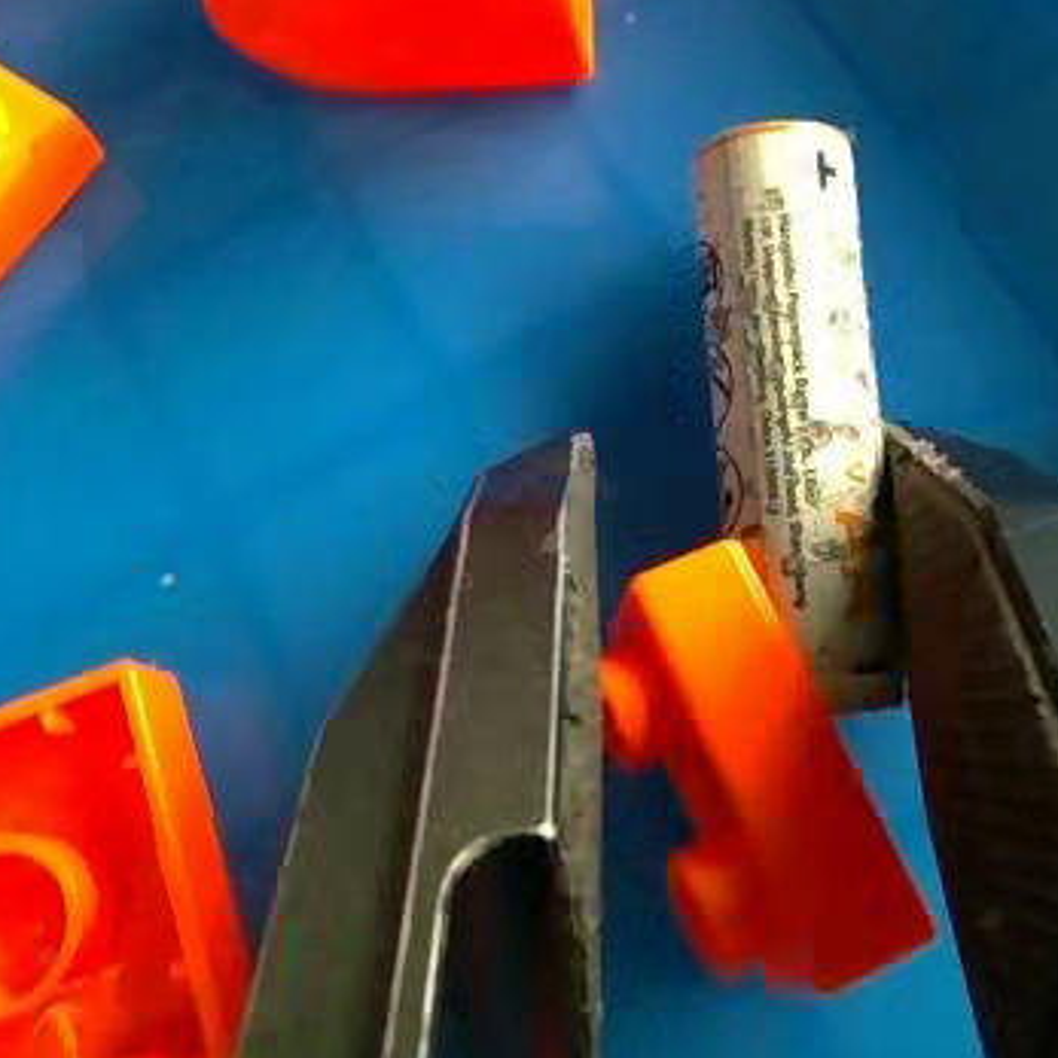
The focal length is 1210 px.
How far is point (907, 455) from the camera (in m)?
0.09
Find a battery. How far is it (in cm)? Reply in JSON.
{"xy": [788, 379], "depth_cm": 9.2}
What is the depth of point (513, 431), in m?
0.11
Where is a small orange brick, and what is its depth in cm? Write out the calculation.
Position in the image: (757, 757)
Edges: (646, 574), (837, 989)
Span in the image = √((837 - 646)² + (989 - 574)²) = 457 px
Real span ≈ 3.1 cm
Distance = focal length · real span / span in the image = 1210 · 3.1 / 457 = 8.2 cm
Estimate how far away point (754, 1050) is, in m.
0.09
